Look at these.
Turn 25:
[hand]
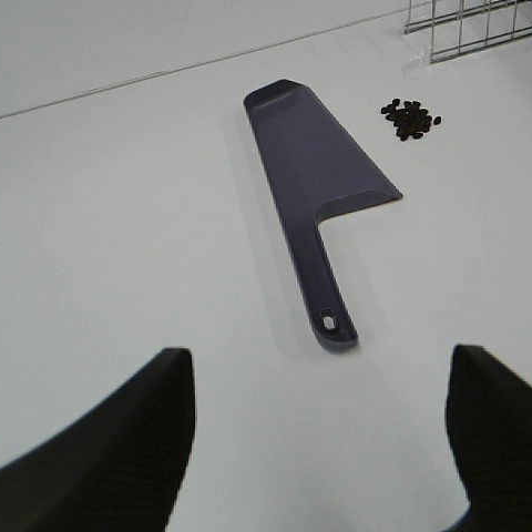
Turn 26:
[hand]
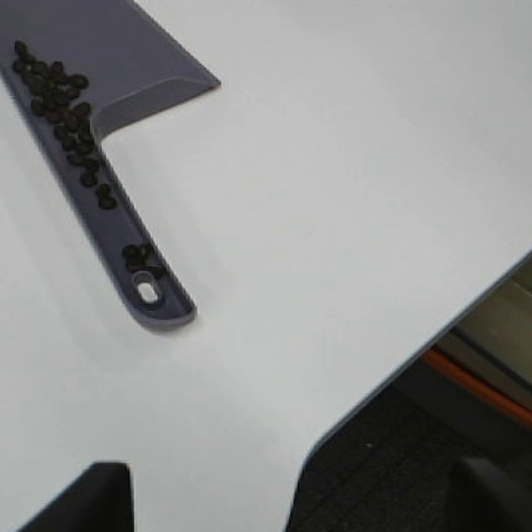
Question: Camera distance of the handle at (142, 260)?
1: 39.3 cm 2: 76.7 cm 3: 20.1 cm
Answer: 1

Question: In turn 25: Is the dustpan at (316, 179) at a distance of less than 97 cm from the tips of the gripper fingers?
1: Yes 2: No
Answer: 1

